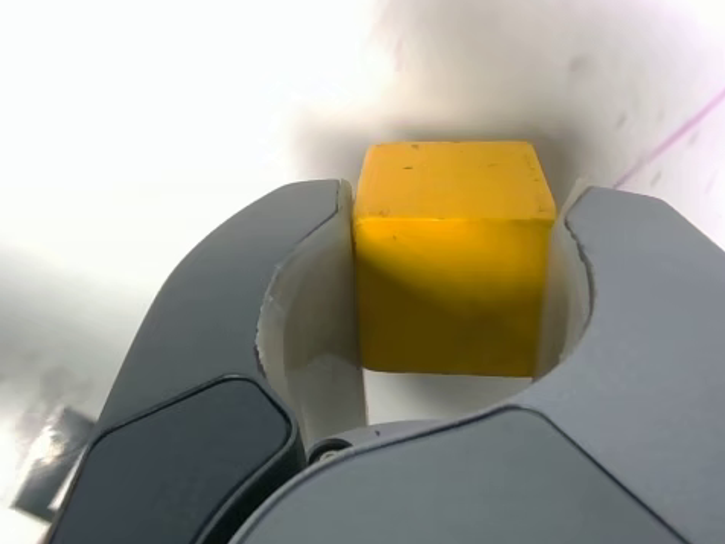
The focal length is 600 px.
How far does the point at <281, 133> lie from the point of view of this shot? About 192 mm
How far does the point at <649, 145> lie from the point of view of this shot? About 179 mm
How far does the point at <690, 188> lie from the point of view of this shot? About 184 mm
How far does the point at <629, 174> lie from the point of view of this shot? About 184 mm
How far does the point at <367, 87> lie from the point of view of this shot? About 180 mm
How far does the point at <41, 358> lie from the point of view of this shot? About 266 mm
